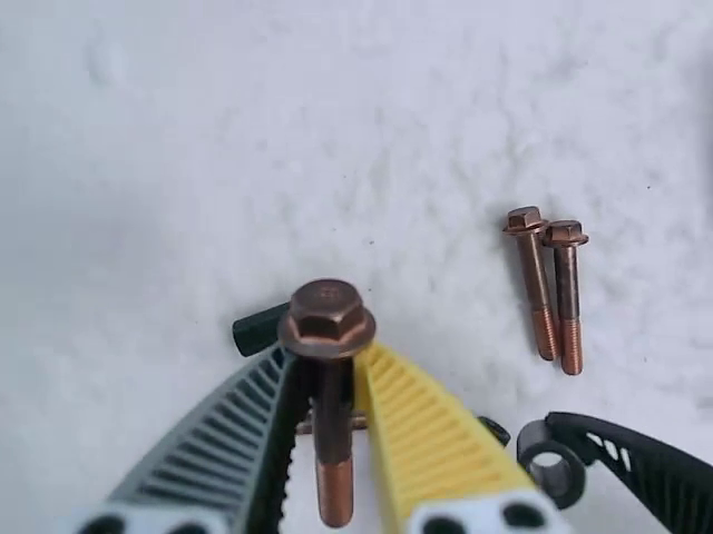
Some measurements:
Operator: How far apart are the spot at pixel (263,82) and the copper bolt located at (326,320) in real space, point to point? Reply in plain English.
Robot: Approximately 15.6 centimetres.
Operator: How far apart are the spot at pixel (65,246) and the spot at pixel (685,350) in real space, point to point? Reply in plain English.
Robot: Approximately 30.3 centimetres.
Operator: How far apart are the spot at pixel (499,165) and the spot at pixel (370,216) in real space, point to point? Reply in plain English.
Robot: Approximately 6.3 centimetres.
Operator: How far apart are the spot at pixel (675,330) and the spot at pixel (579,349) in real space, point to point? Reply in plain English.
Robot: Approximately 4.7 centimetres.
Operator: The copper bolt located at (326,320) is how far from the camera? Reply in plain English.
Robot: About 10.7 centimetres.
Operator: Could you estimate how far the spot at pixel (370,216) is from the camera? Reply in plain English.
Robot: Estimated at 23.5 centimetres.
Operator: Give me the range from the camera to the spot at pixel (675,330). Reply in plain English.
Robot: Somewhere near 23.9 centimetres.
